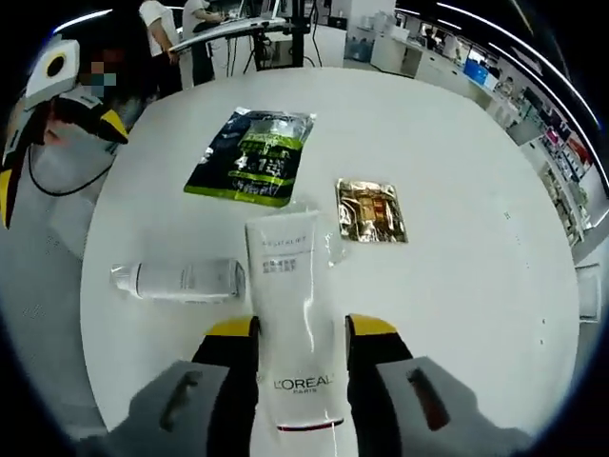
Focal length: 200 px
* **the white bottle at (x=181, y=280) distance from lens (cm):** 11
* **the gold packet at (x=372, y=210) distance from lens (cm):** 17
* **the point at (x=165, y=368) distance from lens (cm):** 10
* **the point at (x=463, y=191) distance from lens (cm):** 20
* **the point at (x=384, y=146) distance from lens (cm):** 22
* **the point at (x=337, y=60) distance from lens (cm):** 138
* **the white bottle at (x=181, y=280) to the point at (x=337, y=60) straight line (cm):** 210
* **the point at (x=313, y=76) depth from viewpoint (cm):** 33
